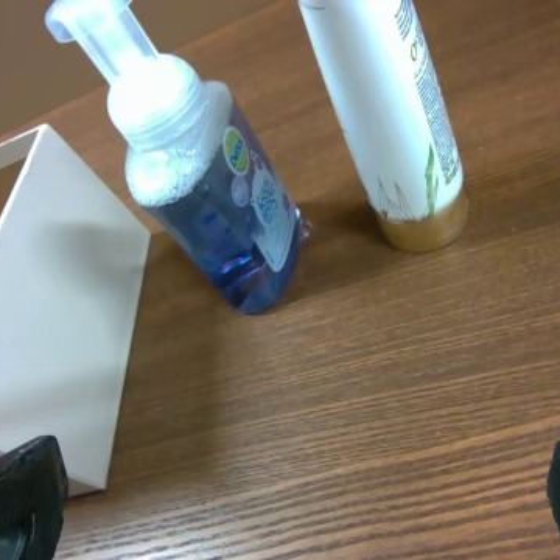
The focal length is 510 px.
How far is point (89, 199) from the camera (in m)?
0.304
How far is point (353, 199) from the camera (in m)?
0.313
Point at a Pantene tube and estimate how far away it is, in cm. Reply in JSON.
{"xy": [364, 31], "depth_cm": 18.2}
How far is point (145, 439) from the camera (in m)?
0.264
